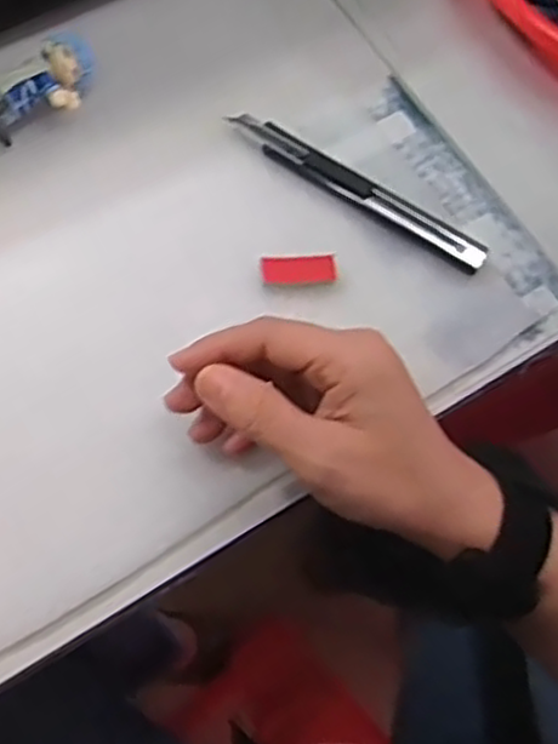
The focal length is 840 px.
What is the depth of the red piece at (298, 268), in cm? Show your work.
Edges: (260, 272), (337, 269)
Real span across the view ≈ 3.5 cm
Span in pixels = √((337 - 260)² + (272 - 269)²) = 77 px
Depth = focal length × real span / span in pixels = 840 × 3.5 / 77 = 38.2 cm
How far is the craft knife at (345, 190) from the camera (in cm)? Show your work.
Edges: (229, 116), (484, 264)
Real span across the view ≈ 14.1 cm
Span in pixels = √((484 - 229)² + (264 - 116)²) = 295 px
Depth = focal length × real span / span in pixels = 840 × 14.1 / 295 = 40.1 cm
